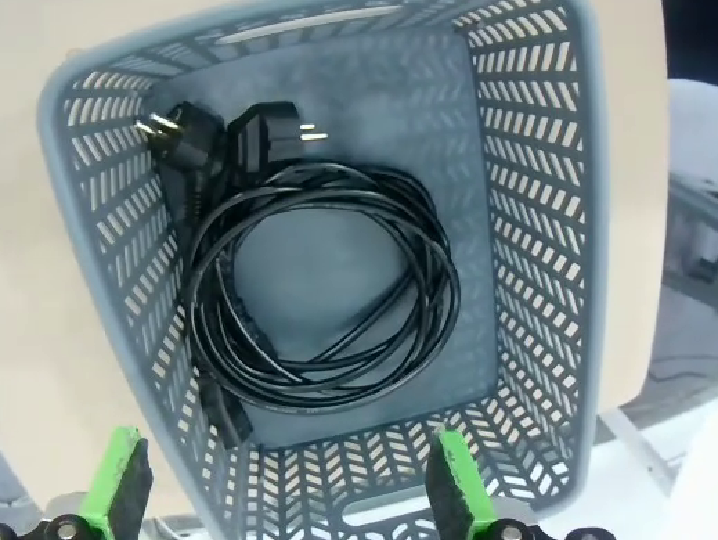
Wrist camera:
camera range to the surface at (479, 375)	38.0 cm.
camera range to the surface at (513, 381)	35.1 cm.
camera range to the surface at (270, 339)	33.9 cm.
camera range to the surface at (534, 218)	27.1 cm.
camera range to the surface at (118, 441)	11.6 cm.
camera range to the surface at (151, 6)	25.4 cm.
